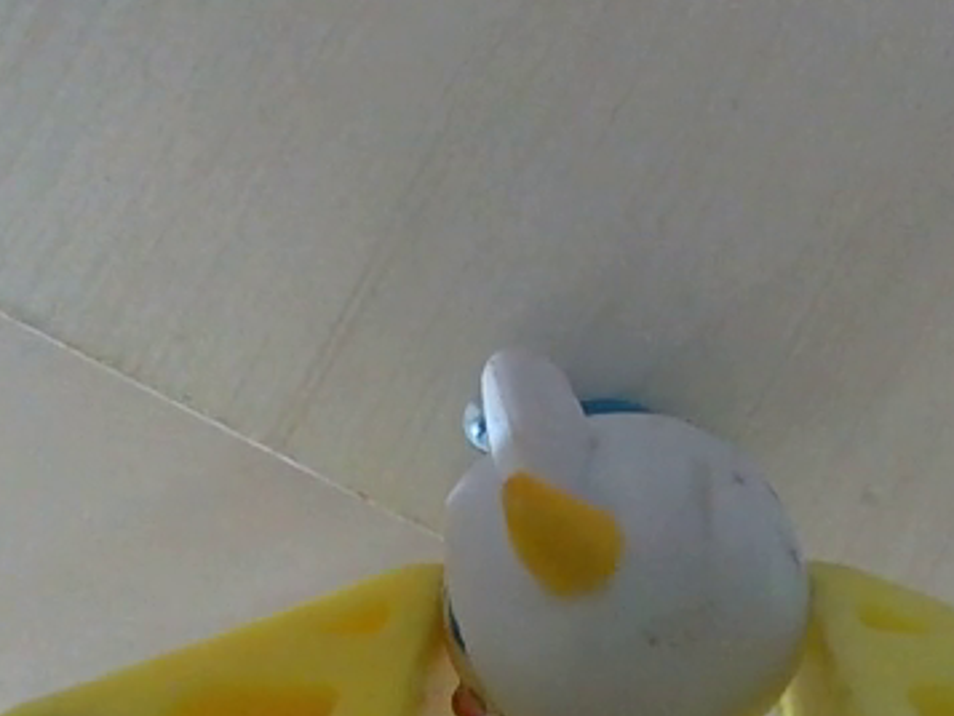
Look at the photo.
How far apart are the fingertips and the whitish figurine seen at (631,591), in centimeters?
Answer:
The distance from the fingertips to the whitish figurine seen at (631,591) is 2.1cm.
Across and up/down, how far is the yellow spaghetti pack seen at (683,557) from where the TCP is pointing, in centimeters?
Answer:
This photo doesn't show any yellow spaghetti pack.
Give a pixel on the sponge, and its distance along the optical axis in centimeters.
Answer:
I can't tell, because I don't see any sponge.
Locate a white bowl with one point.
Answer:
This image doesn't seem to have a white bowl in it.
